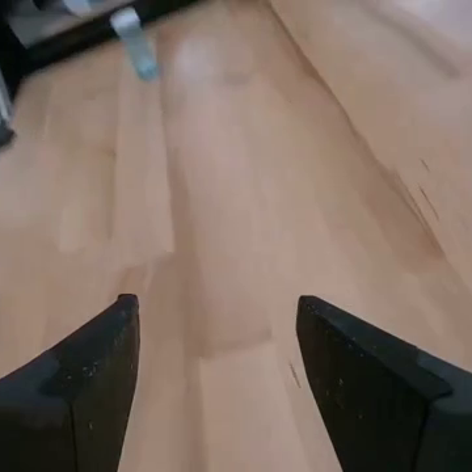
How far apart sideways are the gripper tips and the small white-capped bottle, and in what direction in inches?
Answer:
2.8 in left
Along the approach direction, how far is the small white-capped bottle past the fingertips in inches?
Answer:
roughly 14.8 in
